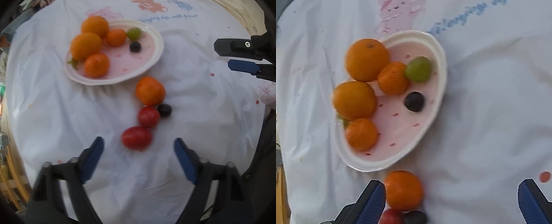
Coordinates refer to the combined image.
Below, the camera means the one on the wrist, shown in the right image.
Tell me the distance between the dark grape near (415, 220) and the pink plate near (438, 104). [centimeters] 12.0 centimeters.
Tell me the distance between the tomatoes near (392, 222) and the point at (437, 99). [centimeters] 13.7 centimeters.
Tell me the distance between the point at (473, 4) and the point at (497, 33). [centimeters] 6.8 centimeters.
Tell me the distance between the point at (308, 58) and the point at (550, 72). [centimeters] 50.2 centimeters.
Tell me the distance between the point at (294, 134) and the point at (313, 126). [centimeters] 7.7 centimeters.
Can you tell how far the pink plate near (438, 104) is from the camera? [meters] 0.214 meters.
